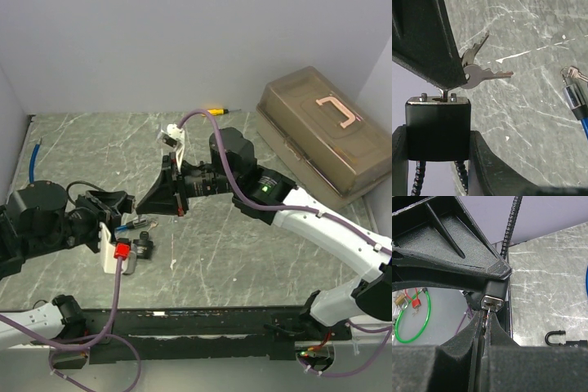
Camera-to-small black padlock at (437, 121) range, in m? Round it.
0.13 meters

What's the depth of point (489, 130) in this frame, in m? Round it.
0.67 meters

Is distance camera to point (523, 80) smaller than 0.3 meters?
no

